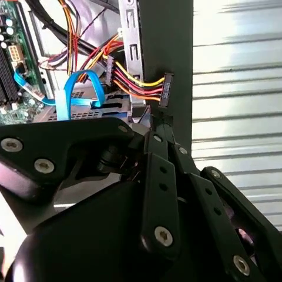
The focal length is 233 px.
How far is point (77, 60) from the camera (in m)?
0.28
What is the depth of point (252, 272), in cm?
6.7
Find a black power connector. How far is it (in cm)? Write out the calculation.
Position in the image: (166, 89)
Endpoints: (162, 107), (169, 72)
Size in pixels = √((169 − 162)² + (107 − 72)²) = 36 px
Actual size ≈ 2.4 cm
Distance from the camera = focal length × actual size / size in pixels = 233 × 2.4 / 36 = 15.5 cm
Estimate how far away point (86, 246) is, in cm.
6.0
